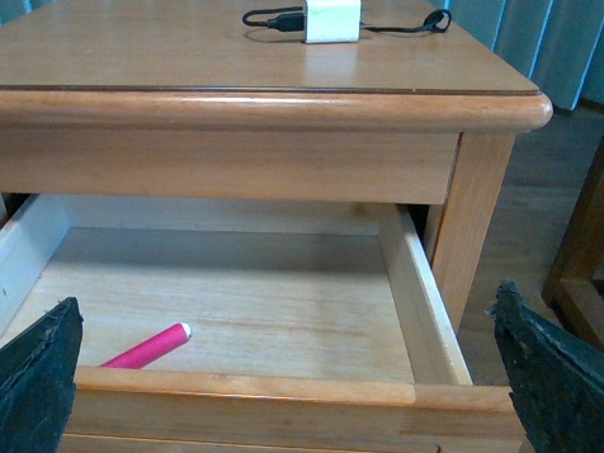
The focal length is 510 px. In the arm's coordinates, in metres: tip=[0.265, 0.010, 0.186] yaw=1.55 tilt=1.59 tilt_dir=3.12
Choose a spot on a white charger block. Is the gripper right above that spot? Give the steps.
White charger block: pixel (333, 18)
Spot straight below the gripper: below the picture
Gap right in the picture ≈ 0.074 m
Gap up in the picture ≈ 0.388 m
Picture right, in the arm's axes = (cos(yaw), sin(yaw)) = (cos(1.55), sin(1.55)) = (0.021, 1.000)
Picture up, in the arm's axes = (-sin(yaw), cos(yaw)) = (-1.000, 0.021)
Move = gap right * picture right + gap up * picture up = 0.074 * (0.021, 1.000) + 0.388 * (-1.000, 0.021) = (-0.386, 0.082) m
Target = tip + move = (0.265, 0.010) + (-0.386, 0.082) = (-0.121, 0.092) m
Distance to move = sqrt((-0.386)^2 + 0.082^2) = 0.395 m
Lined up (within 0.02 m)? 0.395 >= 0.02, so no
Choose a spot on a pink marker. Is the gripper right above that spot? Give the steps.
Pink marker: pixel (146, 348)
Spot straight below the gripper: below the picture
Gap right in the picture ≈ -0.087 m
Gap up in the picture ≈ 0.215 m
Picture right, in the arm's axes = (cos(yaw), sin(yaw)) = (cos(1.55), sin(1.55)) = (0.021, 1.000)
Picture up, in the arm's axes = (-sin(yaw), cos(yaw)) = (-1.000, 0.021)
Move = gap right * picture right + gap up * picture up = -0.087 * (0.021, 1.000) + 0.215 * (-1.000, 0.021) = (-0.217, -0.082) m
Target = tip + move = (0.265, 0.010) + (-0.217, -0.082) = (0.048, -0.072) m
Distance to move = sqrt((-0.217)^2 + (-0.082)^2) = 0.232 m
Lined up (within 0.02 m)? 0.232 >= 0.02, so no
